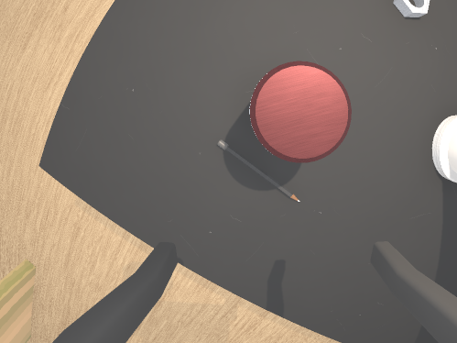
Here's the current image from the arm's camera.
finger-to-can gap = 10 centimetres.
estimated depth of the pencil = 30 centimetres.
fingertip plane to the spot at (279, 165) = 18 centimetres.
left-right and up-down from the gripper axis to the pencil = 1 centimetre to the left, 1 centimetre up.
